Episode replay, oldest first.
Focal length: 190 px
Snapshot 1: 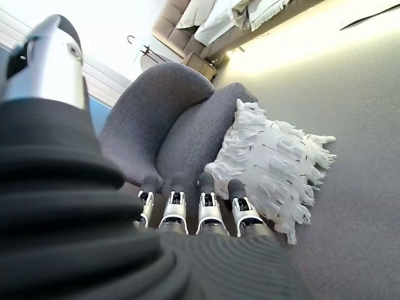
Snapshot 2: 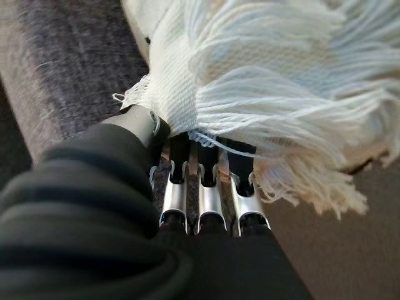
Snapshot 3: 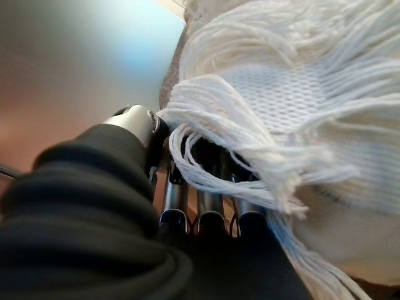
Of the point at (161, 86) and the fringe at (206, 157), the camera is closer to the fringe at (206, 157).
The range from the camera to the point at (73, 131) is 65 cm.
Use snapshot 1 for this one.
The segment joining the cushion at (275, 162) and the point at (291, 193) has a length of 13 cm.
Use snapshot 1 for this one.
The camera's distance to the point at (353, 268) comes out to 52 cm.
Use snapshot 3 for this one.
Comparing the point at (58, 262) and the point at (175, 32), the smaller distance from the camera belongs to the point at (58, 262).
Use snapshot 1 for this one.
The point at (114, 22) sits 189 cm from the camera.
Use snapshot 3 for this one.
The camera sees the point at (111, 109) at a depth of 63 cm.
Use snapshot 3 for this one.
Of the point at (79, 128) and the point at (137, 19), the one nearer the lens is the point at (137, 19).
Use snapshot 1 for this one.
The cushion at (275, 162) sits 65 cm from the camera.
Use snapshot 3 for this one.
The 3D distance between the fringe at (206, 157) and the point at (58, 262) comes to 7 cm.
